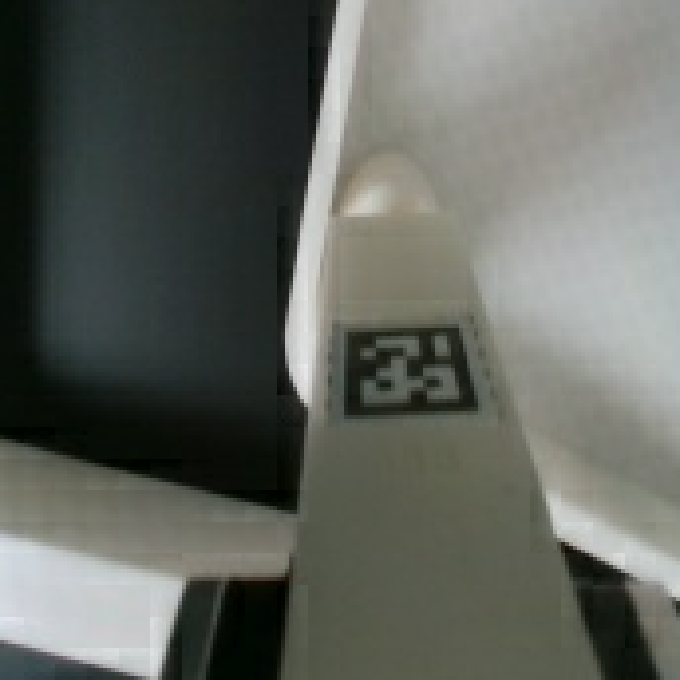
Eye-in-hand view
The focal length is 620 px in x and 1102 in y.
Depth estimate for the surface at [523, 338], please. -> 196 millimeters
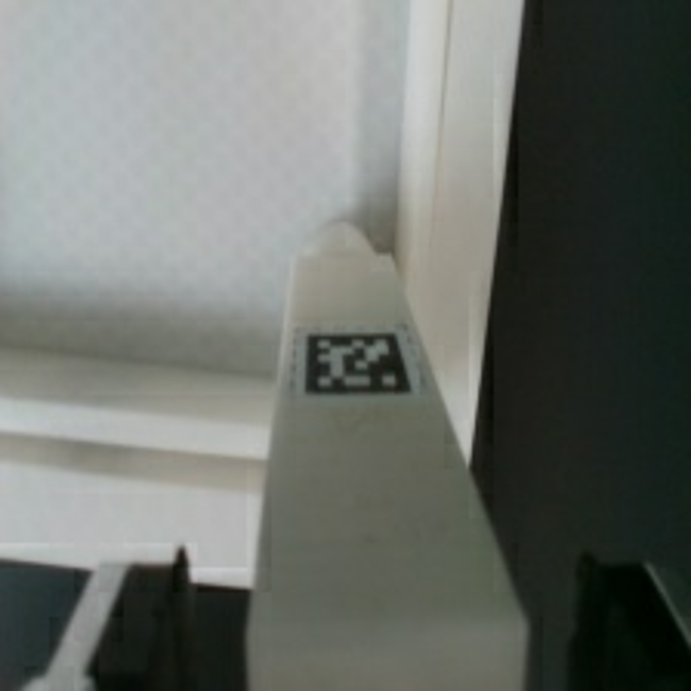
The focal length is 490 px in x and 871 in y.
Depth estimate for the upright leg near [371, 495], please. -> 77 millimeters
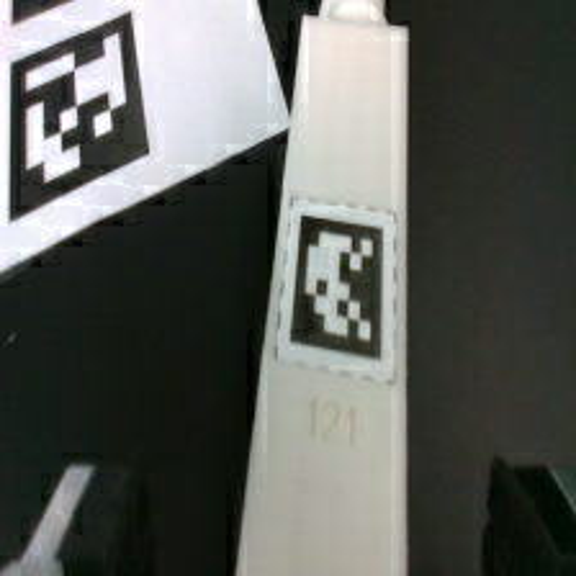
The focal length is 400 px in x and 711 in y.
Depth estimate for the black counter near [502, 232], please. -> 131 millimeters
